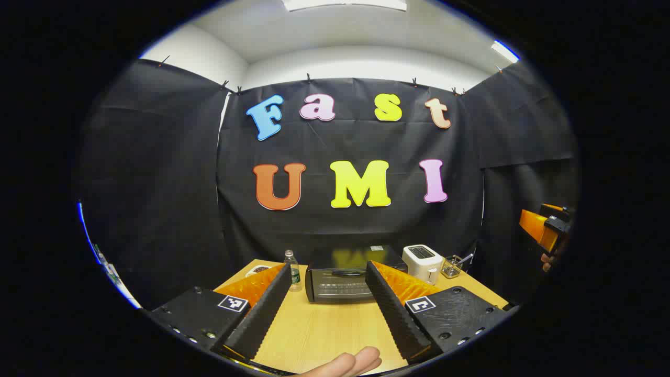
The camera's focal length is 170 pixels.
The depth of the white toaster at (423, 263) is 476 mm.
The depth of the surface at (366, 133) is 905 mm.
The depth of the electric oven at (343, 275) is 448 mm.
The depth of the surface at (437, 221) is 824 mm.
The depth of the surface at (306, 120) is 906 mm.
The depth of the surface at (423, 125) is 852 mm.
